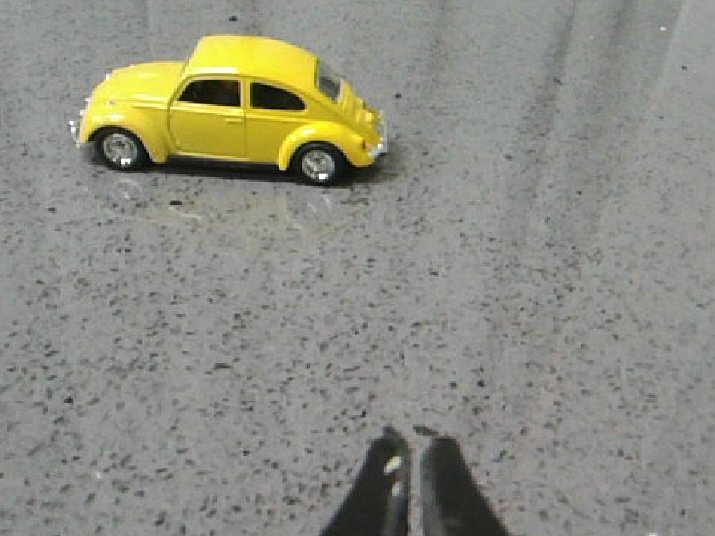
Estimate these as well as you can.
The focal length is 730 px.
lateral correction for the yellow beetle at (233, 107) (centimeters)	left: 6
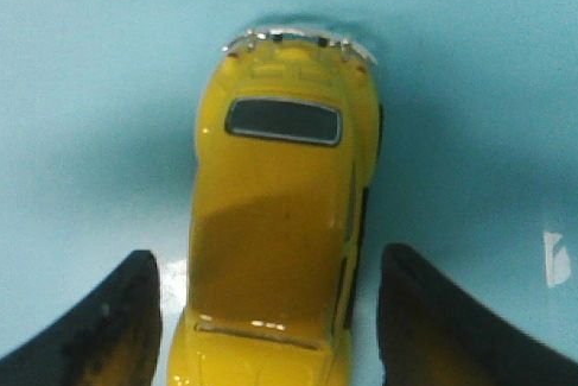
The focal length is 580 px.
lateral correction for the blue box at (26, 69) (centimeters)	left: 7
